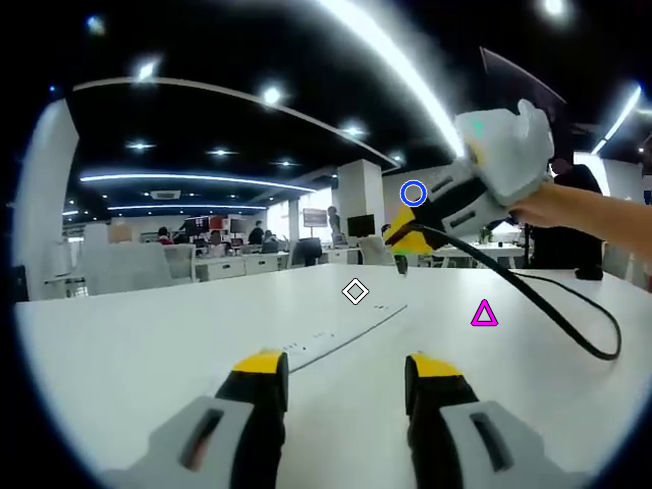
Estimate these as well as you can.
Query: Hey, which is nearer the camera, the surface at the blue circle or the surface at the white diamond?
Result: The surface at the white diamond
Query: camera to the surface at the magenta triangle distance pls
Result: ~10.3 inches
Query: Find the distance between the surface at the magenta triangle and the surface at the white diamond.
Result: ~10.9 inches
